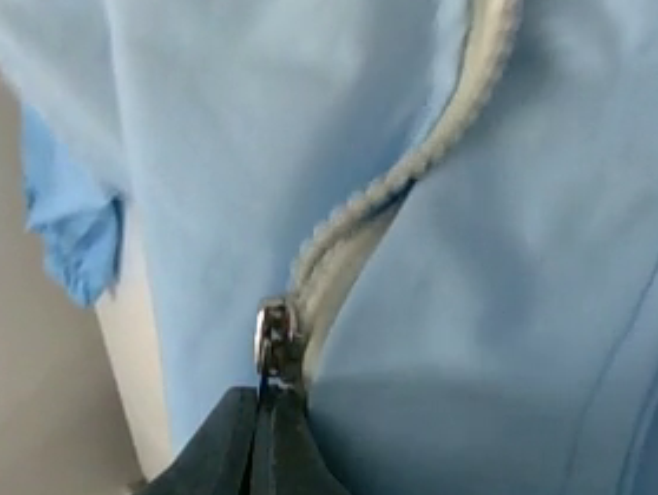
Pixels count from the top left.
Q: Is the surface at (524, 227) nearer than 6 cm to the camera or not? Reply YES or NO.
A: NO
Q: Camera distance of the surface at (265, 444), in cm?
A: around 11.3 cm
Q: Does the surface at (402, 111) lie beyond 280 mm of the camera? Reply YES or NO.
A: NO
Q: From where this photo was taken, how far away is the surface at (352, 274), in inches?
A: around 5.7 in
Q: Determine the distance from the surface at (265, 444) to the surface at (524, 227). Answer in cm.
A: around 4.9 cm
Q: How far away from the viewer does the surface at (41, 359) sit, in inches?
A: around 28.0 in
